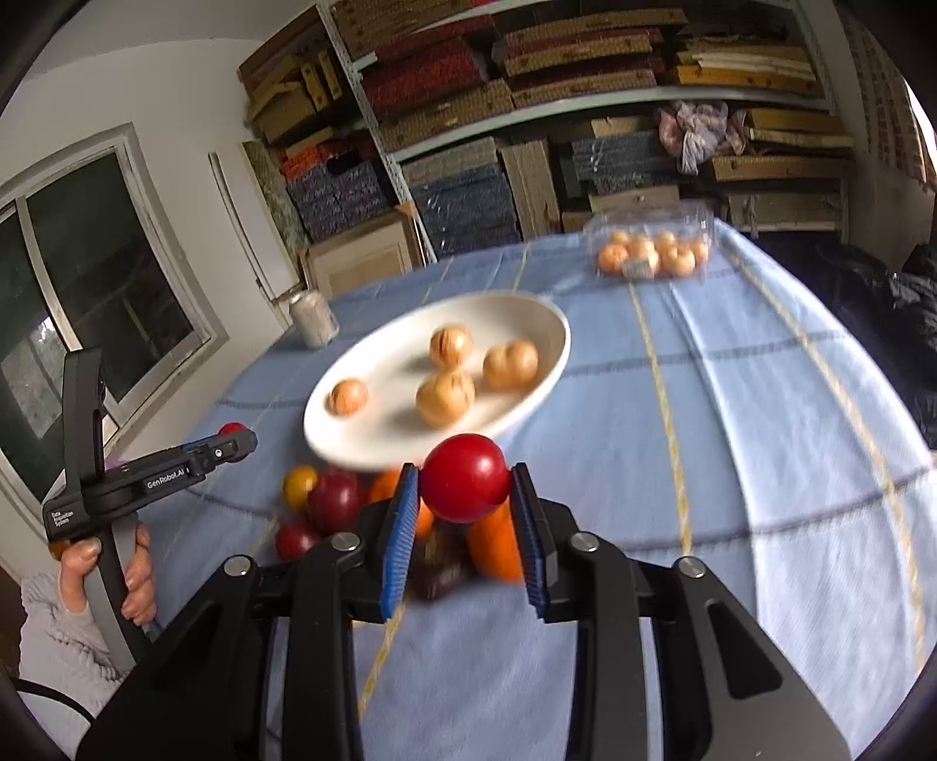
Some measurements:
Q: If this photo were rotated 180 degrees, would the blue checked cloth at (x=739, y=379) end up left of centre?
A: yes
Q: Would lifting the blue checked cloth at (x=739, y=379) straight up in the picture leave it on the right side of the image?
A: yes
